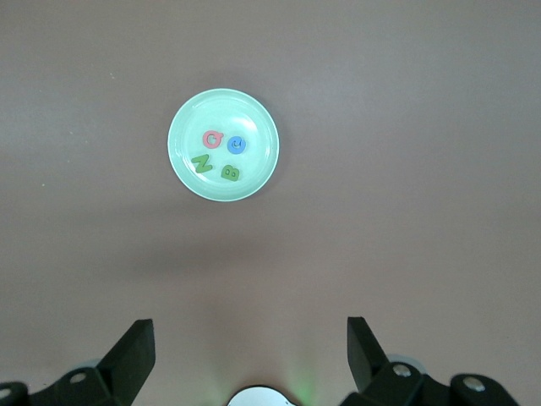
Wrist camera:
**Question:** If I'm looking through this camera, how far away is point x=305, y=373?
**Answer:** About 0.695m from the camera.

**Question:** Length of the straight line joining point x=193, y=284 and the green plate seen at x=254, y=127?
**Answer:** 0.333m

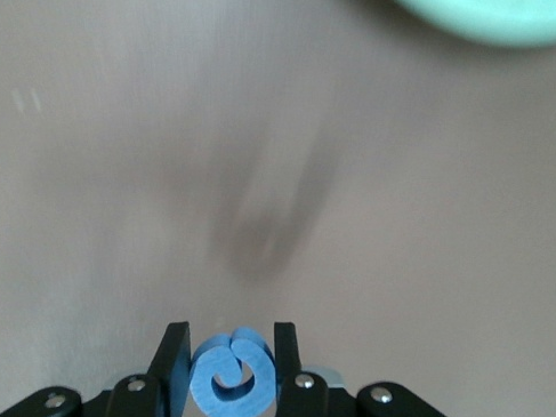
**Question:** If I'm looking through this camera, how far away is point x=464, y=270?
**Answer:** About 0.236m from the camera.

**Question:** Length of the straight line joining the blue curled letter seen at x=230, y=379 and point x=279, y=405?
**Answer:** 0.044m

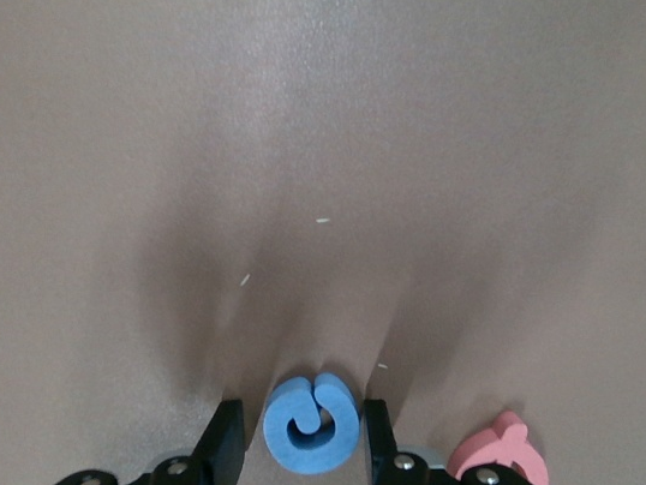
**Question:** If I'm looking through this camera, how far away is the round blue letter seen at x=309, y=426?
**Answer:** About 0.147m from the camera.

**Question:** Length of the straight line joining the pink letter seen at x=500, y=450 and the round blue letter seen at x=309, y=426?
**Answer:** 0.066m

